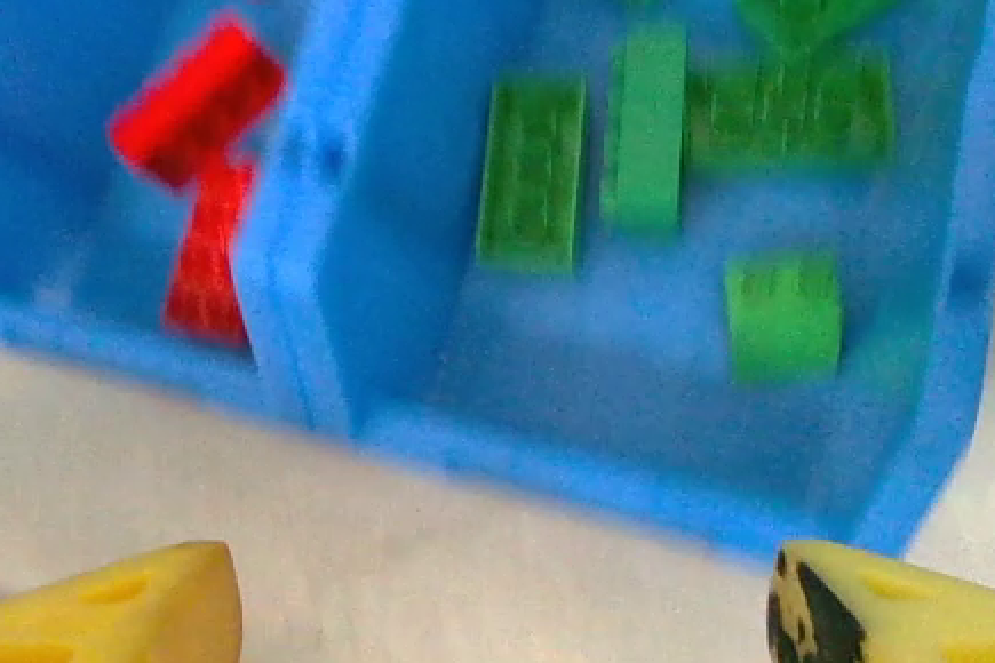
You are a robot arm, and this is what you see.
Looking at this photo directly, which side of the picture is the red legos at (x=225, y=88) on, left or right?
Left

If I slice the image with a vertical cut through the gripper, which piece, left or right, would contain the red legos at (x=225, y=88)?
Left

